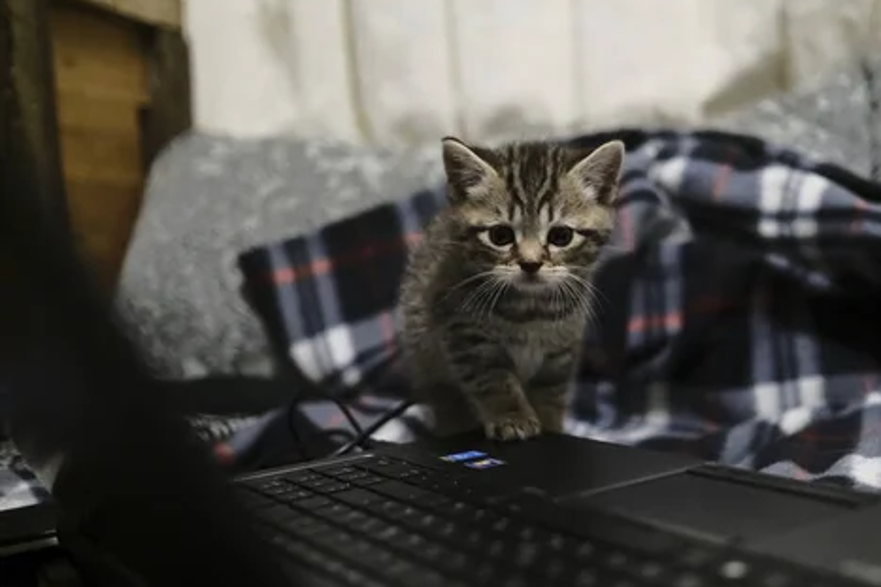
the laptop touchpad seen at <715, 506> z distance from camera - 57.0 cm
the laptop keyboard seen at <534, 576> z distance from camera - 50.9 cm
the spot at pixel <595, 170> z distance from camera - 86.8 cm
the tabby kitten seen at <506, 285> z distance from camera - 85.9 cm
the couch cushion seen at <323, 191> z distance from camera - 105.8 cm
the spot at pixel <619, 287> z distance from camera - 96.7 cm
